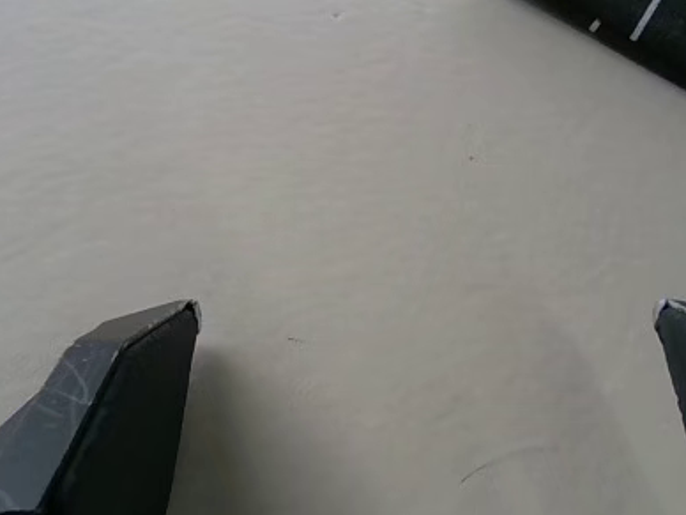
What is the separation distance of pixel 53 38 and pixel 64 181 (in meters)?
0.036

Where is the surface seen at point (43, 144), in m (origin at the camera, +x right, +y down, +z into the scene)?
(-0.051, -0.019, 0.123)

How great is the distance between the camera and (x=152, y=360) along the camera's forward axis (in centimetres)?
8.3

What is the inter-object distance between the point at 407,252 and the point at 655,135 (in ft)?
0.293

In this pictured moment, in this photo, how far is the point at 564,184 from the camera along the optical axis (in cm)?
15.5

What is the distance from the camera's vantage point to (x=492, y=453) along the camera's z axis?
109 millimetres

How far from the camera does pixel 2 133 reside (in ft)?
0.400

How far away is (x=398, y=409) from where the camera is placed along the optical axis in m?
0.110

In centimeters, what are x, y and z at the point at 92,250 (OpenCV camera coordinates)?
(-4.0, -0.1, 11.3)

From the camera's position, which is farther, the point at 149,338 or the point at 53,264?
the point at 53,264

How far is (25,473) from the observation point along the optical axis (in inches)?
2.42

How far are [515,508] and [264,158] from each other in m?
0.077

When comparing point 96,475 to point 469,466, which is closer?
point 96,475

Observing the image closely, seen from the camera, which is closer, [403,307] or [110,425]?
[110,425]

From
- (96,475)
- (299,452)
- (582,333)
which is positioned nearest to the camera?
(96,475)

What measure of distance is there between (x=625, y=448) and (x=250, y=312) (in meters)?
0.067

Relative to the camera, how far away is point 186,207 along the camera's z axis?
12.3cm

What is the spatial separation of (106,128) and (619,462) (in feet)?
0.349

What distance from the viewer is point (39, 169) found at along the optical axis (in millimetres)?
120

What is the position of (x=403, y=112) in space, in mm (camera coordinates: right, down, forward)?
(14, -32, 155)

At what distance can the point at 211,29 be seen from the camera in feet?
0.495

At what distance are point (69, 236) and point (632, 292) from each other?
0.105 meters

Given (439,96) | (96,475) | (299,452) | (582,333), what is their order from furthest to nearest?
(439,96) > (582,333) > (299,452) > (96,475)
